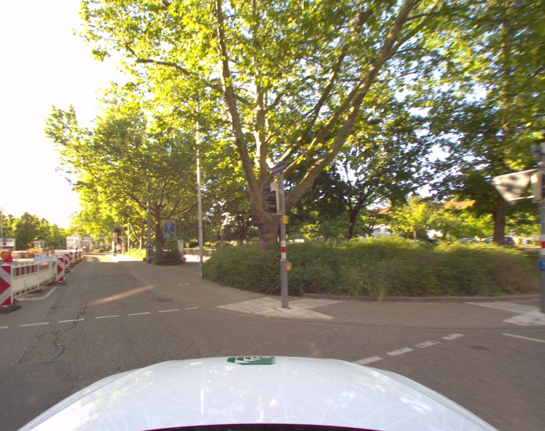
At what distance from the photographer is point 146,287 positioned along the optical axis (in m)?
11.2

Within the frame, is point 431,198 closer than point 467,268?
No

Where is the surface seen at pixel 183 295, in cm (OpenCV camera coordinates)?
(-295, 259, 932)

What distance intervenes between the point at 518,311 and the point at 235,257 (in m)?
7.70

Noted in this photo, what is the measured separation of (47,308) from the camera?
7.12 meters

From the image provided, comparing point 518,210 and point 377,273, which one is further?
point 518,210

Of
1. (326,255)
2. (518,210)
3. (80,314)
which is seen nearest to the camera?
(80,314)

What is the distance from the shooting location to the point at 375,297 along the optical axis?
25.3ft

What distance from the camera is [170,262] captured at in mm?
22113

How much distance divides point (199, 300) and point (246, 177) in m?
4.15

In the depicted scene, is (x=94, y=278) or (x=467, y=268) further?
(x=94, y=278)

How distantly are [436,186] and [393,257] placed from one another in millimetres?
8414

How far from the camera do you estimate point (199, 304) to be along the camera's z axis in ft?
25.8

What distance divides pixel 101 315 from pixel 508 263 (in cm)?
1081

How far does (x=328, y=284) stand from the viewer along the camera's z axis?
827 centimetres

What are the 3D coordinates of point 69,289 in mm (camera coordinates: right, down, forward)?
(-7936, 2805, 10647)

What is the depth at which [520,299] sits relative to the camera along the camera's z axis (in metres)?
7.69

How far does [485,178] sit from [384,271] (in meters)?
12.9

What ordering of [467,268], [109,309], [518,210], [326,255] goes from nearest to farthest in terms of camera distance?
[109,309] < [467,268] < [326,255] < [518,210]

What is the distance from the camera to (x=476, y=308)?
6.88 m

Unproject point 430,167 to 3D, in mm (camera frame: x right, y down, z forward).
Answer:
(8369, -2466, 16986)

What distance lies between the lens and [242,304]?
7673mm

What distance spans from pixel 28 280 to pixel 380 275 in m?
11.1
